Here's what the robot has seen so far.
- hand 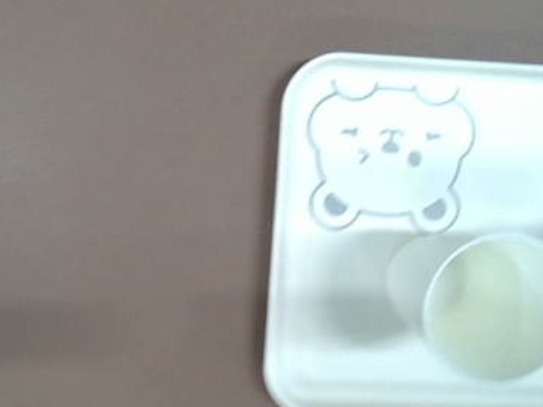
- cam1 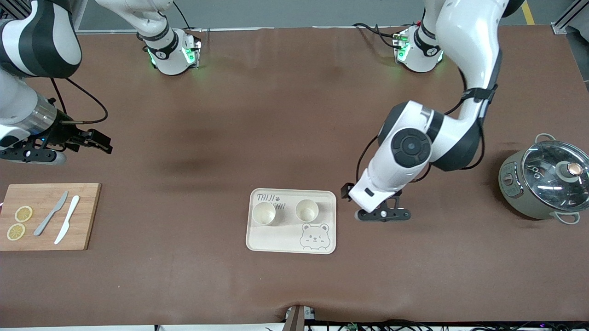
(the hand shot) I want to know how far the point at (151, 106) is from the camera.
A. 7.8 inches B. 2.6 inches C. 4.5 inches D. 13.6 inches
D.
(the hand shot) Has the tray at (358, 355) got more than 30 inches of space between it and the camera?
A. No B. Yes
A.
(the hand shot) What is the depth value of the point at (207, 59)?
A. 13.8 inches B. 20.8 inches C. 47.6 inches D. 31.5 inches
A.
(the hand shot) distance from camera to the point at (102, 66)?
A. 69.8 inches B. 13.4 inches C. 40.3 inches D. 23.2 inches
B.
